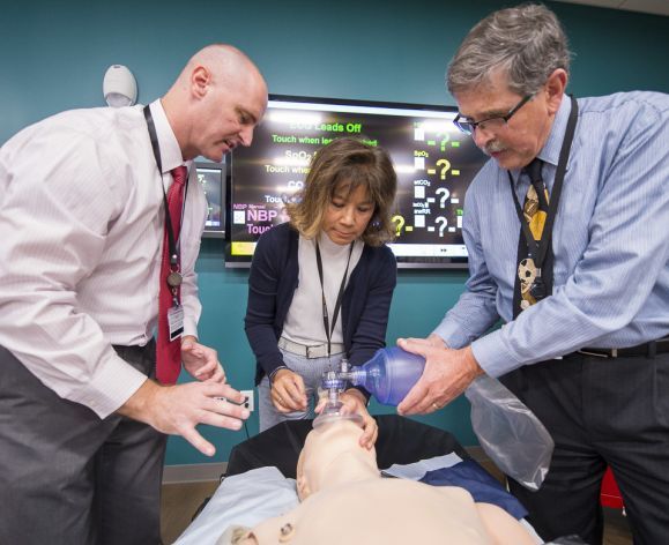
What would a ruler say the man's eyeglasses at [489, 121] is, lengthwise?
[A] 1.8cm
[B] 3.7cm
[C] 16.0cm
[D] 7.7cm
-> C
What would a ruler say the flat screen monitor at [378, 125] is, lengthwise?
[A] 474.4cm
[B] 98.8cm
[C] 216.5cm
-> B
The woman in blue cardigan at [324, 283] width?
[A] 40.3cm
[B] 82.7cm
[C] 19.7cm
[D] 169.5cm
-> A
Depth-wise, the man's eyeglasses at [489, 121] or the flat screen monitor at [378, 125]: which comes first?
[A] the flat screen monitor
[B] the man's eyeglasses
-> B
